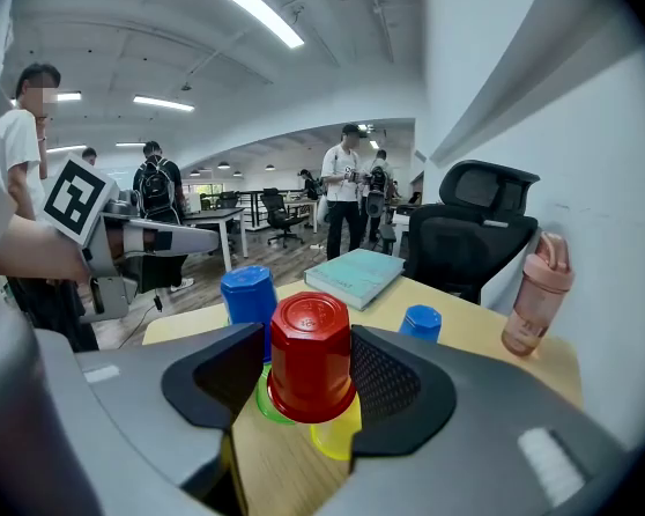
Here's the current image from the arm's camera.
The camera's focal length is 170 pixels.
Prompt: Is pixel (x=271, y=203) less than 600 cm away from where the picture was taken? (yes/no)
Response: Yes.

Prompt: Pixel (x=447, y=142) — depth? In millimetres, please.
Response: 1265 mm.

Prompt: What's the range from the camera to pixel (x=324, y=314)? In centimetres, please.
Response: 10 cm.

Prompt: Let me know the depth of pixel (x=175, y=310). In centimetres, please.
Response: 124 cm.

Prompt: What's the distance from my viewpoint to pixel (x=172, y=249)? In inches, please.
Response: 6 in.

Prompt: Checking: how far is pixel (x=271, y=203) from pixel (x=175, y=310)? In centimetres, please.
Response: 241 cm.

